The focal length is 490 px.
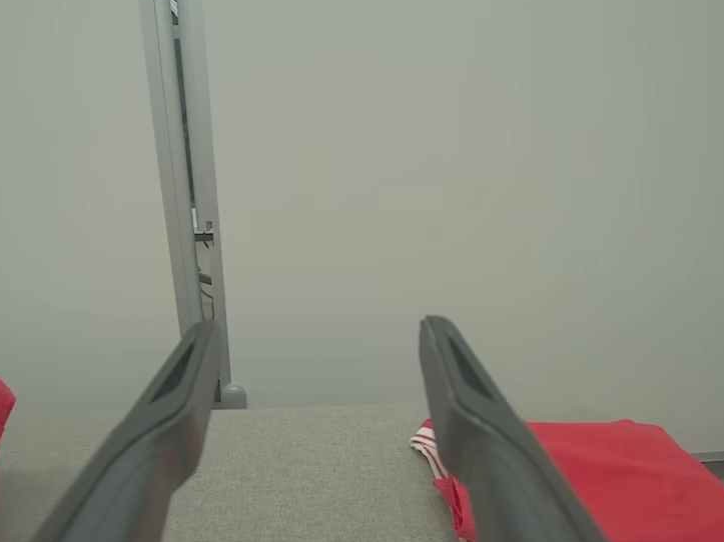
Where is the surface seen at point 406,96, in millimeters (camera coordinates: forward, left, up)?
(666, -56, 230)

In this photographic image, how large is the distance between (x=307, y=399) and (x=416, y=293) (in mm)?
237

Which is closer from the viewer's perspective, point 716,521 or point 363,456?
point 716,521

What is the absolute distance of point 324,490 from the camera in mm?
343

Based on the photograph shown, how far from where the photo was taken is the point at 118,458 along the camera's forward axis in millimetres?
69

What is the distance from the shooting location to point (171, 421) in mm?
76

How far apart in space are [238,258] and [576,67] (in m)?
0.519

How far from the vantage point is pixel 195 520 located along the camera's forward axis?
1.000 ft

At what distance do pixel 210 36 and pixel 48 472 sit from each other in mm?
535

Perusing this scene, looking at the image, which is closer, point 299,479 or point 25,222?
point 299,479

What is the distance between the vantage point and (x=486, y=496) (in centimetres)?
7.4

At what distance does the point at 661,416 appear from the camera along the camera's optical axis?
2.707ft

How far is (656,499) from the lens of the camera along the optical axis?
1.056 ft

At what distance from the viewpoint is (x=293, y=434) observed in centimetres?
41.9

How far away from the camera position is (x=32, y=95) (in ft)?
1.982

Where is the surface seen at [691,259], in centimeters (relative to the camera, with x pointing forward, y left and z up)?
(75.5, -47.5, 1.6)

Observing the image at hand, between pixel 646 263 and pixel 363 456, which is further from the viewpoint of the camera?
pixel 646 263

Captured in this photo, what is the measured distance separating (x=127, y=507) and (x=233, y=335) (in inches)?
27.09

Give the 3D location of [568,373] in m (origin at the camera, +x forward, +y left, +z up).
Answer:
(0.791, -0.318, -0.160)

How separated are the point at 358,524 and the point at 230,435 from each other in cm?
15.1

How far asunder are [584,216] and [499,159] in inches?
5.89

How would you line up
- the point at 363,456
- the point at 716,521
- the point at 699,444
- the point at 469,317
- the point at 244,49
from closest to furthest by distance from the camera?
1. the point at 716,521
2. the point at 363,456
3. the point at 244,49
4. the point at 469,317
5. the point at 699,444

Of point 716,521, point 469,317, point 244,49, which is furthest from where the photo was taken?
point 469,317
